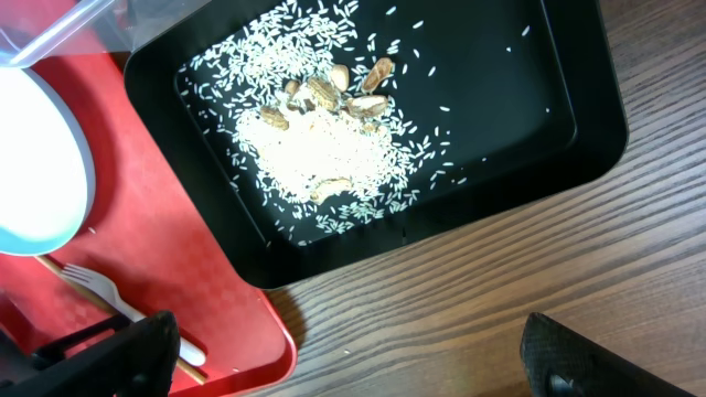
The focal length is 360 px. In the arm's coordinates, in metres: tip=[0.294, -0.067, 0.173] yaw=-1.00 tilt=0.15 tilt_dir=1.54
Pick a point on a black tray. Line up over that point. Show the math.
Black tray: at (531, 152)
Where the gripper would land: (380, 162)
Offset right in the image ≈ 0.103 m
Offset up in the image ≈ 0.011 m
Image right, in the arm's axes = (cos(yaw), sin(yaw)) = (cos(-1.00), sin(-1.00)) = (0.540, -0.841)
Image up, in the arm's axes = (-sin(yaw), cos(yaw)) = (0.841, 0.540)
Move = offset right × image right + offset up × image up = 0.103 × (0.540, -0.841) + 0.011 × (0.841, 0.540) = (0.065, -0.081) m
New position = tip + move = (0.294, -0.067) + (0.065, -0.081) = (0.359, -0.148) m
Distance to move = √(0.065² + (-0.081)²) = 0.104 m
Lined up before moving (within 0.02 m)? 0.104 ≥ 0.02, so no
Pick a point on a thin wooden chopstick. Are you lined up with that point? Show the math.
Thin wooden chopstick: at (45, 260)
Where the gripper would land: (380, 162)
Offset right in the image ≈ -0.319 m
Offset up in the image ≈ -0.109 m
Image right, in the arm's axes = (cos(yaw), sin(yaw)) = (cos(-1.00), sin(-1.00)) = (0.540, -0.841)
Image up, in the arm's axes = (-sin(yaw), cos(yaw)) = (0.841, 0.540)
Move = offset right × image right + offset up × image up = -0.319 × (0.540, -0.841) + (-0.109) × (0.841, 0.540) = (-0.264, 0.209) m
New position = tip + move = (0.294, -0.067) + (-0.264, 0.209) = (0.030, 0.142) m
Distance to move = √((-0.264)² + 0.209²) = 0.337 m
Lined up (within 0.02 m)? 0.337 ≥ 0.02, so no
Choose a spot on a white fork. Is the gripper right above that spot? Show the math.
White fork: at (86, 277)
Where the gripper would land: (380, 162)
Offset right in the image ≈ -0.279 m
Offset up in the image ≈ -0.124 m
Image right, in the arm's axes = (cos(yaw), sin(yaw)) = (cos(-1.00), sin(-1.00)) = (0.540, -0.841)
Image up, in the arm's axes = (-sin(yaw), cos(yaw)) = (0.841, 0.540)
Move = offset right × image right + offset up × image up = -0.279 × (0.540, -0.841) + (-0.124) × (0.841, 0.540) = (-0.255, 0.168) m
New position = tip + move = (0.294, -0.067) + (-0.255, 0.168) = (0.039, 0.101) m
Distance to move = √((-0.255)² + 0.168²) = 0.305 m
Lined up (within 0.02 m)? 0.305 ≥ 0.02, so no
